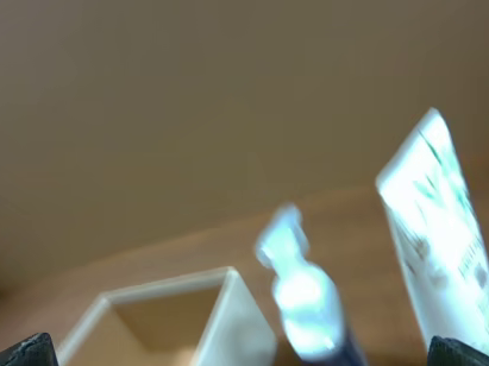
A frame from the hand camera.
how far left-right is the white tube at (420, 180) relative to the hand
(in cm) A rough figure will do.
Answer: 8 cm to the right.
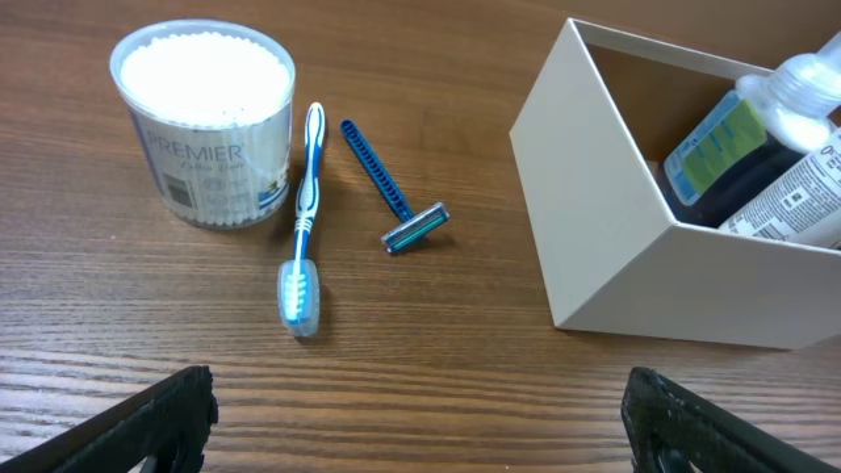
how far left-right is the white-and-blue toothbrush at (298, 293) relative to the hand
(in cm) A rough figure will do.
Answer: 6 cm to the left.
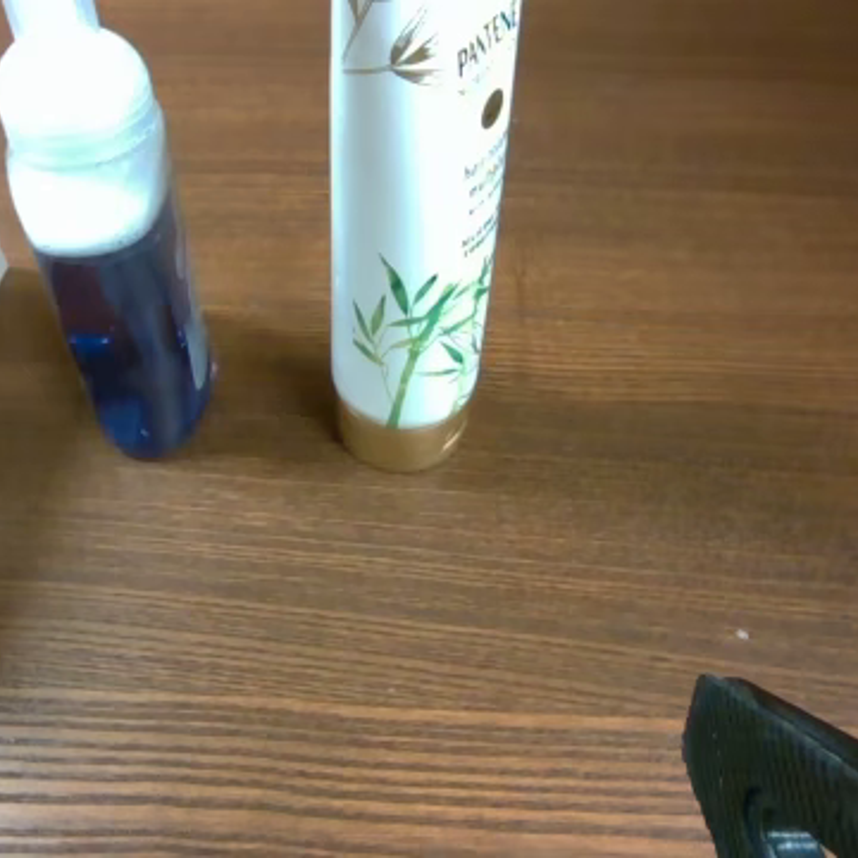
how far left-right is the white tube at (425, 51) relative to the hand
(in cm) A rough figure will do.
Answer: 2 cm to the right.
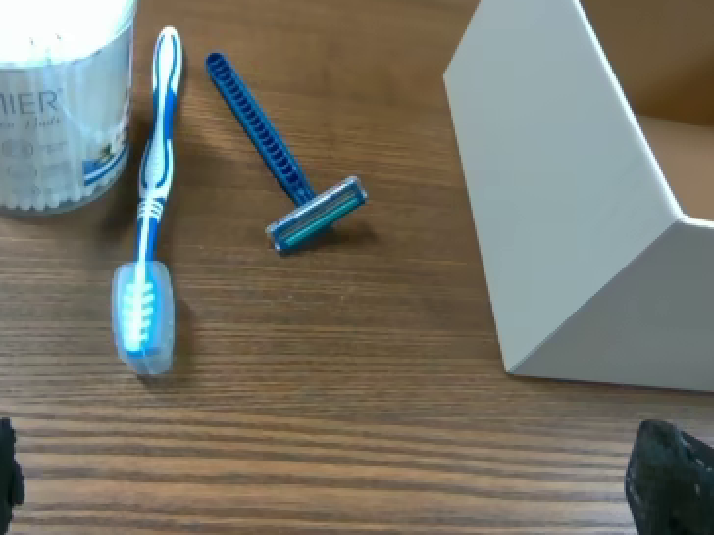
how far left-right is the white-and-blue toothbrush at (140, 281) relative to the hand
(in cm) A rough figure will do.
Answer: 6 cm to the left.
